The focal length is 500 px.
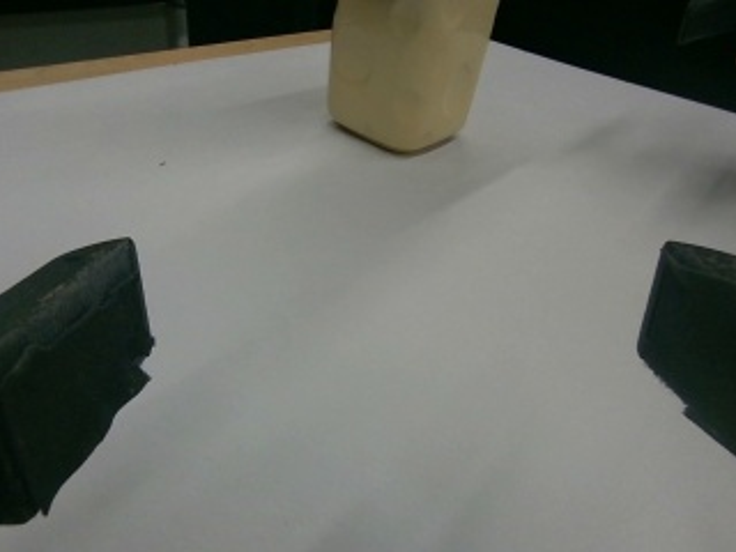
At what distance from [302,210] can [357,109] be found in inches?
3.87

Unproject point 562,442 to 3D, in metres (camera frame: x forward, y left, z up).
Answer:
(0.172, -0.067, -0.057)

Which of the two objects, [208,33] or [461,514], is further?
[208,33]

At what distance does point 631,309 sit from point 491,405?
4.10 inches

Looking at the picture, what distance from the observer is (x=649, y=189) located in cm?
34.6

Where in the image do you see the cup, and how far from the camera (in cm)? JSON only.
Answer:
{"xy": [412, 70], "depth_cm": 29.2}

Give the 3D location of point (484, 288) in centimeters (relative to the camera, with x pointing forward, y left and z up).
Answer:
(23.3, -5.4, -0.6)

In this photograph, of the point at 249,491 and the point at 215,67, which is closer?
the point at 249,491

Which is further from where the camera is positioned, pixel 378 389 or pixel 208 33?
pixel 208 33

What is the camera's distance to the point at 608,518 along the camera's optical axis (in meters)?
0.152

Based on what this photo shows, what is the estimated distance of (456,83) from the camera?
0.317 meters

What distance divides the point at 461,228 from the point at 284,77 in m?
0.249

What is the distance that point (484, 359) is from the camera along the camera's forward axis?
198 mm

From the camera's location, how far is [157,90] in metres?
0.368

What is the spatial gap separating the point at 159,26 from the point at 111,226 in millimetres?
1713

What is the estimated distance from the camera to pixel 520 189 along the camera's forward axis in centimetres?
32.0

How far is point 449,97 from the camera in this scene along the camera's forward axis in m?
0.319

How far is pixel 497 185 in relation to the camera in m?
0.321
